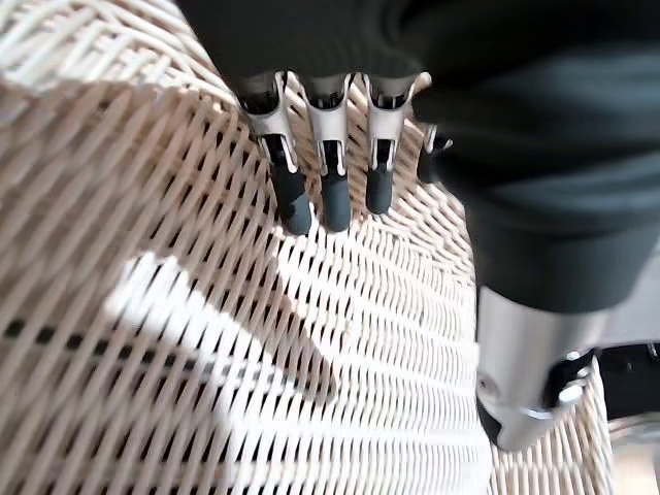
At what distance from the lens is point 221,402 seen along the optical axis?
103 millimetres

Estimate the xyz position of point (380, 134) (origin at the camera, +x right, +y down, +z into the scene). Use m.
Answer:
(0.016, -0.049, 0.121)

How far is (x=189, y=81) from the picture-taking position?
11.8cm

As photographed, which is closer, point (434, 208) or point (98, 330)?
point (98, 330)

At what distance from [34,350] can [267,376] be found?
65 mm

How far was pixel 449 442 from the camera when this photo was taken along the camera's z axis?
179 mm

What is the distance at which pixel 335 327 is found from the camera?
143mm

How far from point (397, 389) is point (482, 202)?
128mm

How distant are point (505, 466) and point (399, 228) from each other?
6.31 inches

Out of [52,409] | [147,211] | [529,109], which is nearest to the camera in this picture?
[529,109]

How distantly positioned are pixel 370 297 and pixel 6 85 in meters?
0.145

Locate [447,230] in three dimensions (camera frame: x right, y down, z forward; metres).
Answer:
(0.065, -0.021, 0.192)

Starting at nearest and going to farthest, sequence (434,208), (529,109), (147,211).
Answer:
1. (529,109)
2. (147,211)
3. (434,208)

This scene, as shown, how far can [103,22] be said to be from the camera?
0.327 feet

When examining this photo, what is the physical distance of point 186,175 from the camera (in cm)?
11.0

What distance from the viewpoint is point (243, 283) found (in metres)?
0.117

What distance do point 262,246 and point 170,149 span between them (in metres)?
0.045

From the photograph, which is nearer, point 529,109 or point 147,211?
point 529,109

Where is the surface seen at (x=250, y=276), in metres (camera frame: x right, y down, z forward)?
(-0.032, 0.004, 0.120)

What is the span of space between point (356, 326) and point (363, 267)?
0.030 m

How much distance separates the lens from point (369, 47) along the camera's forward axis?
0.061 m

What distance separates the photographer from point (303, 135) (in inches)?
5.71
